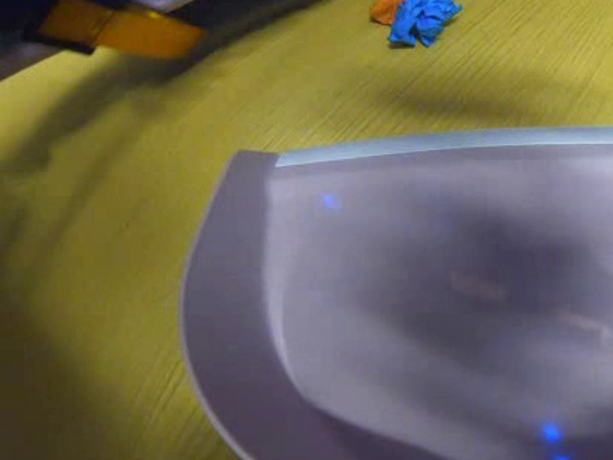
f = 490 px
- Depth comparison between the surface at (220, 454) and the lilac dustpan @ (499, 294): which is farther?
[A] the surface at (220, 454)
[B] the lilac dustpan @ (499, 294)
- [A] the surface at (220, 454)
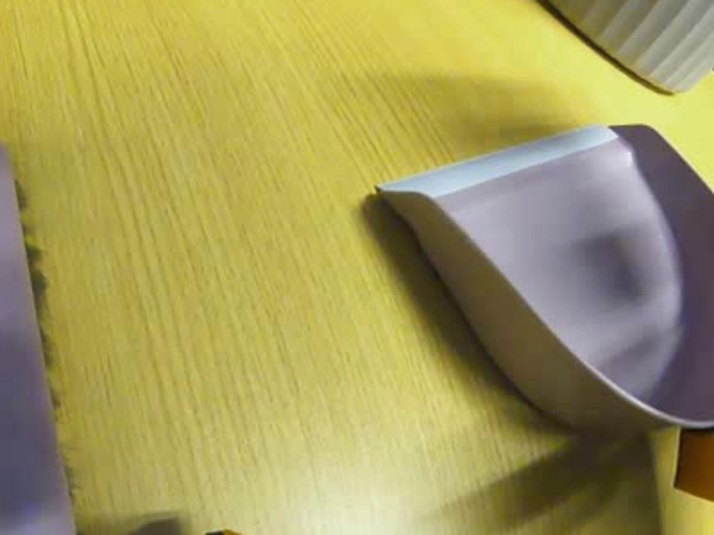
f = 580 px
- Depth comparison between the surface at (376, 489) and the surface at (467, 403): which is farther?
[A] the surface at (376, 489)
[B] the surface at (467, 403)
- [B] the surface at (467, 403)
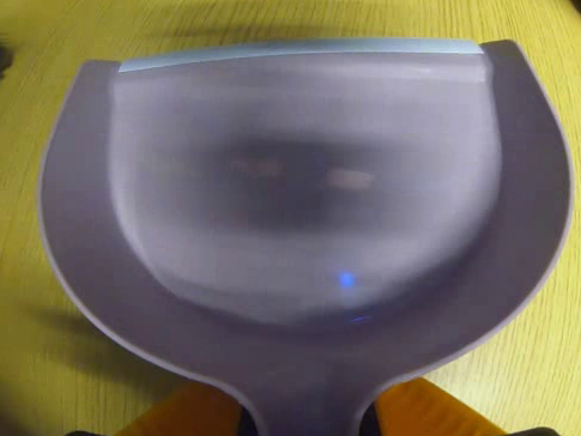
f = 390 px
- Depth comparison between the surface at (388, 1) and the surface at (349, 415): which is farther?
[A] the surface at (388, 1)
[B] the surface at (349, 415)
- [A] the surface at (388, 1)
